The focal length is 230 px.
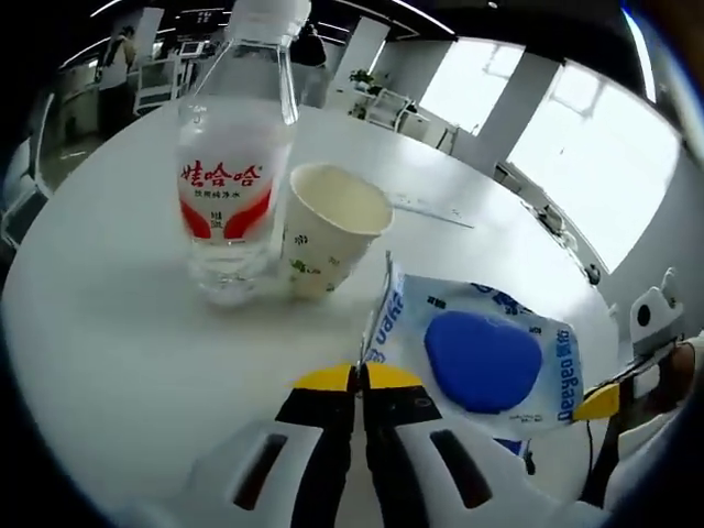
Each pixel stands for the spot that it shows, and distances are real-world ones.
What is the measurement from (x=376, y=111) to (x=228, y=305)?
3.16 meters

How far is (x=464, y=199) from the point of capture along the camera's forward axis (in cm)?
51.8

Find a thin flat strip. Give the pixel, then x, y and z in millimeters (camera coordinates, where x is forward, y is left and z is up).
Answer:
(433, 209), at (384, -131, 91)

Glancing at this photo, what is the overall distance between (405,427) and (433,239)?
0.931ft

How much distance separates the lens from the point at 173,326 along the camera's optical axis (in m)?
0.11

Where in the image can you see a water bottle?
(233,165)

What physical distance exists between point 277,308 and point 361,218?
0.09m

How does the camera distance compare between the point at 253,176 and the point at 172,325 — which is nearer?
the point at 253,176

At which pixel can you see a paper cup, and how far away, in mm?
[328, 228], 114 mm

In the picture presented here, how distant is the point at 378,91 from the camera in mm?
2433

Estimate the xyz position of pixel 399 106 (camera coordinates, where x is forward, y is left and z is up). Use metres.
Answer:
(2.566, -0.551, 2.070)

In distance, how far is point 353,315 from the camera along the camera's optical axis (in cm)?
17.9

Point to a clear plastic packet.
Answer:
(477, 354)

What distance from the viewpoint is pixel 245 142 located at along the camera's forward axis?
0.236ft

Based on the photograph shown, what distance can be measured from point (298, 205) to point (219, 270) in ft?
0.19

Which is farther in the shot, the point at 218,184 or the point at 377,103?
the point at 377,103

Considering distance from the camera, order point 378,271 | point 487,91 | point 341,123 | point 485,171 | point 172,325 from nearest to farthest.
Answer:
point 172,325, point 378,271, point 341,123, point 485,171, point 487,91

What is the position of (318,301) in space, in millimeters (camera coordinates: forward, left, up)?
(174, 31, -31)

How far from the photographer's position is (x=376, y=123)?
8.900 feet

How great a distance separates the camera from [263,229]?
108 mm

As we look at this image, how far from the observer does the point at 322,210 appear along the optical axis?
6.67 inches
